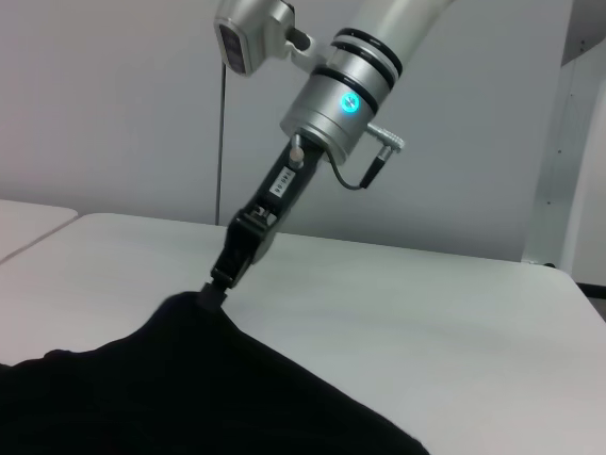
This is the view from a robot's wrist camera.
[request] What's the spatial distance between the spot at (508, 276) and the spot at (39, 91) (mm)?
[reply] ~595 millimeters
[request] Can you tell if the spot at (561, 250) is closer to the camera than the spot at (317, 399)?
[reply] No
[request] So how far away from us is the spot at (398, 239) in this picture (mm)?
[reply] ~814 millimeters
